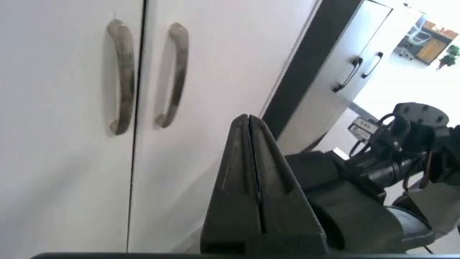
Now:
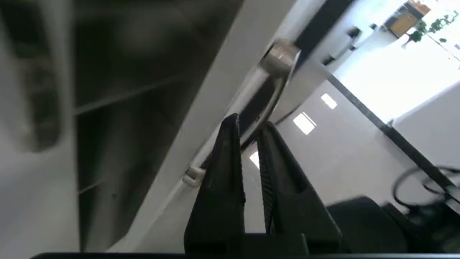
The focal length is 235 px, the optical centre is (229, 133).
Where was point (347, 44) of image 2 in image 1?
[352, 72]
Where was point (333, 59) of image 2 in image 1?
[342, 86]
